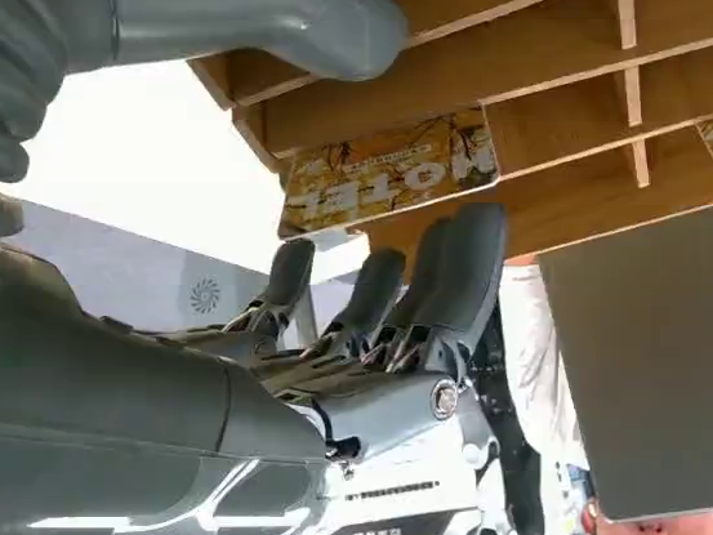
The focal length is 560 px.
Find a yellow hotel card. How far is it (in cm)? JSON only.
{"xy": [392, 173], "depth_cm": 13.8}
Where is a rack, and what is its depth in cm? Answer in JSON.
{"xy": [578, 23], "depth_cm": 14.2}
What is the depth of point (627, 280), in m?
0.28
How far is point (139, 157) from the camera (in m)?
0.35
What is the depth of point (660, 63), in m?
0.16
